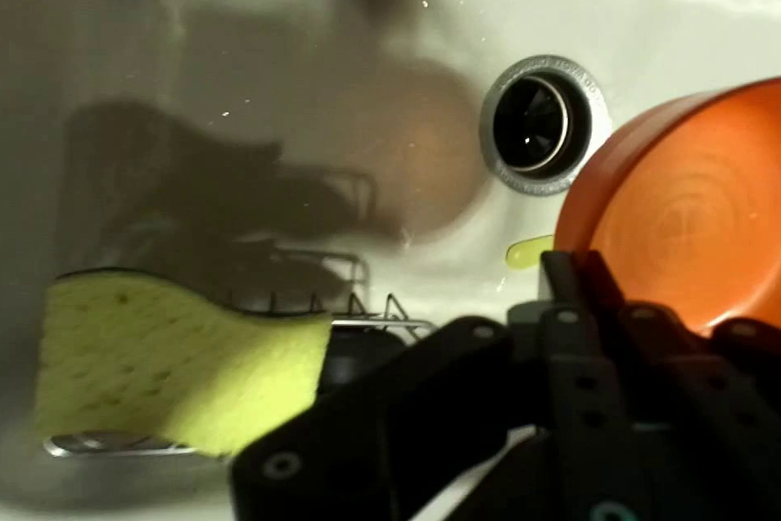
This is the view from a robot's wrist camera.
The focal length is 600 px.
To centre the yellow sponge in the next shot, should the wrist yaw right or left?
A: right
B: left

B: left

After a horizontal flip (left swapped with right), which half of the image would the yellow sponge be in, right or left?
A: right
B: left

A: right

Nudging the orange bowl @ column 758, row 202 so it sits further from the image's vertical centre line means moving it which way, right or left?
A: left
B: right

B: right

